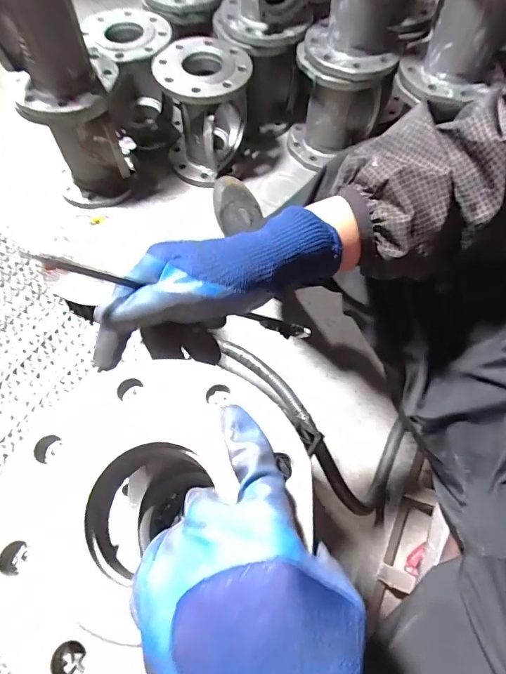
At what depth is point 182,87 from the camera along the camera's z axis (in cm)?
76.5

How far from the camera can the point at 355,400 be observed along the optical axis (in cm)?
72.1

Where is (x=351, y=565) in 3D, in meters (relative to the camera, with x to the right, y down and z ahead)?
(0.146, 0.342, 0.593)

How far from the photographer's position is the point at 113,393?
50.0 centimetres

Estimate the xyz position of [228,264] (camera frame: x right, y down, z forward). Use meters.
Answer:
(-0.016, -0.048, 0.260)

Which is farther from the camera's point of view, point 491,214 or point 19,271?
point 19,271

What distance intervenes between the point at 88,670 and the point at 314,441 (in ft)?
1.037

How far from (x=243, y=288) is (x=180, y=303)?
0.042 m

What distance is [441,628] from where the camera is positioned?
1.033 feet

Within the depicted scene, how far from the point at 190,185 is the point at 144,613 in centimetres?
92.2

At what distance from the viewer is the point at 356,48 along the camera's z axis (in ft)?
2.552

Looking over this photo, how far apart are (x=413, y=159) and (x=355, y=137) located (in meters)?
0.830

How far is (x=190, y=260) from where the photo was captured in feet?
0.848

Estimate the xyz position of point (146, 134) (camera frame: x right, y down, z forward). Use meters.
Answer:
(-0.264, -0.502, 0.982)

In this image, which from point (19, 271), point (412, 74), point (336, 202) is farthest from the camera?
point (412, 74)

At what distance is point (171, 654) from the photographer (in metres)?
0.176

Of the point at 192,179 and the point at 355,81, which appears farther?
the point at 192,179

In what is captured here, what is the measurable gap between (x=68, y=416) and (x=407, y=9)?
1.016 m

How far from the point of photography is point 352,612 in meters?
0.199

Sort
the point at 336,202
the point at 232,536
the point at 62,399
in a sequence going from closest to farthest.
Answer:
the point at 232,536, the point at 336,202, the point at 62,399

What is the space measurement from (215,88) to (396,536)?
0.835 meters

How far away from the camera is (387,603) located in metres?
0.579

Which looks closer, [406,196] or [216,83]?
[406,196]
